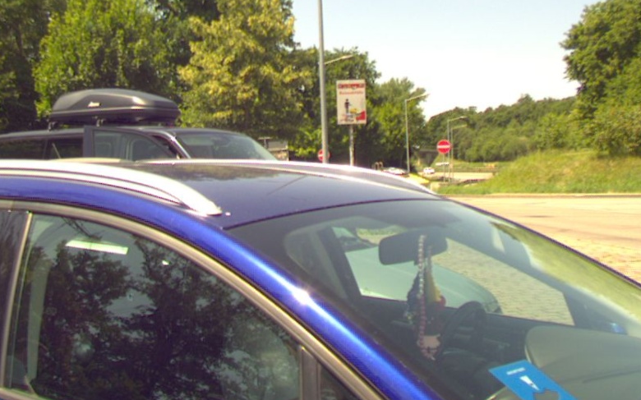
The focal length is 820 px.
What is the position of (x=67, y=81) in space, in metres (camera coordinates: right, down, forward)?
(-10.57, -4.80, 32.90)

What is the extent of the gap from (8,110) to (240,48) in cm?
2508

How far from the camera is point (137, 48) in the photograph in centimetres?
3381

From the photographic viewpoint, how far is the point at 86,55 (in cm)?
3241

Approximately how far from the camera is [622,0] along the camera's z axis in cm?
5073

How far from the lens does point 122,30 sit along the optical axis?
34.5 metres

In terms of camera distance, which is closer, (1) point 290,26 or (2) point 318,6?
(1) point 290,26

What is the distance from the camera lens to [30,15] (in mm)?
50369

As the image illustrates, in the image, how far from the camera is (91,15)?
33.3 meters

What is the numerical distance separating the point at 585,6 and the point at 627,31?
20.6 ft

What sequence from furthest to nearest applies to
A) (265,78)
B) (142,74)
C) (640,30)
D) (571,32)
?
1. (571,32)
2. (640,30)
3. (142,74)
4. (265,78)

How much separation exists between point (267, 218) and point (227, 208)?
0.44 feet

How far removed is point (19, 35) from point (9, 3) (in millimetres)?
2074

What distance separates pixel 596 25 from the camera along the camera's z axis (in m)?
49.2

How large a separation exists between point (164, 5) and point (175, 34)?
4518 mm

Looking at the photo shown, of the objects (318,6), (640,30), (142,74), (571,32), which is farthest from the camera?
(571,32)

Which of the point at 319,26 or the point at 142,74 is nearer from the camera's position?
the point at 319,26

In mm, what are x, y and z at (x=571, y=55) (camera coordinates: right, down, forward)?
(14998, -8656, 52484)

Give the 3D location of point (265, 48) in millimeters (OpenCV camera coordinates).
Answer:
(-1682, -4410, 24317)

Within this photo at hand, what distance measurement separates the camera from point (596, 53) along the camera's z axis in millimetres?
49904

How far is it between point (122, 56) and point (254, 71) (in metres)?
12.3

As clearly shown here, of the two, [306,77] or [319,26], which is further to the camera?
[319,26]

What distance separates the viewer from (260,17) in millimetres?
24148
